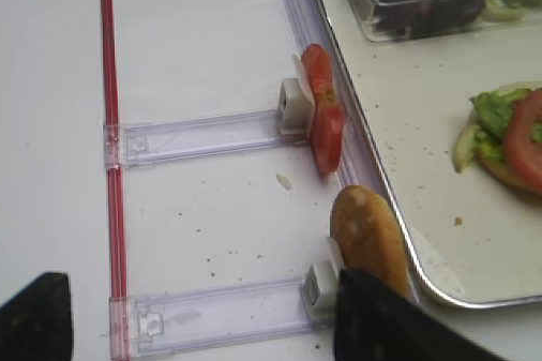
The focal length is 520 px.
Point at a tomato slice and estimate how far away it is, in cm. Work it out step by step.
Pixel: (524, 152)
Endpoints: (522, 100), (522, 180)
Size in pixels = 180 − 100 = 80 px
Real size ≈ 5.4 cm
Depth = focal length × real size / size in pixels = 520 × 5.4 / 80 = 35.1 cm
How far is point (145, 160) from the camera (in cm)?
39.4
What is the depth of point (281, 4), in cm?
47.5
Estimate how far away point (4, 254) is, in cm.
35.9
